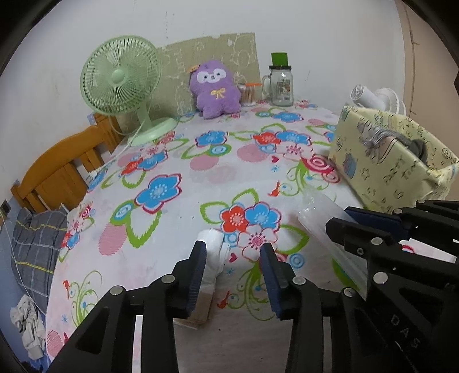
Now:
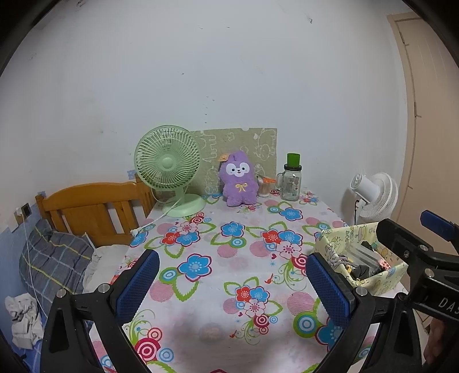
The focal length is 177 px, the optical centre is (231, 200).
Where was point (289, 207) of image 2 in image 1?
[282, 111]
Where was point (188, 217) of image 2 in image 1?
[155, 140]
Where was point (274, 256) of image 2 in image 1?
[275, 159]
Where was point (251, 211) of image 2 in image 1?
[235, 119]
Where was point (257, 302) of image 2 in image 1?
[261, 230]
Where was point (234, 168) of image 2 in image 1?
[206, 75]
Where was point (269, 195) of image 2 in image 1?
[256, 104]
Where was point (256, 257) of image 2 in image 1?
[248, 163]
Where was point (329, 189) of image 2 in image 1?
[326, 101]
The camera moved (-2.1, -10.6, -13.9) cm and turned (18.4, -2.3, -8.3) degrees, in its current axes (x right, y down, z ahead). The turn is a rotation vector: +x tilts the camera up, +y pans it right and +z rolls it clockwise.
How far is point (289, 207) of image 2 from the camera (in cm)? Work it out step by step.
Match in image 1: (282, 111)
Lens distortion: too large to triangulate
Estimated depth ~ 65.3 cm
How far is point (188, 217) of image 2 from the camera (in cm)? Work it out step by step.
Match in image 1: (155, 140)
Lens distortion: too large to triangulate
Estimated depth ~ 61.7 cm
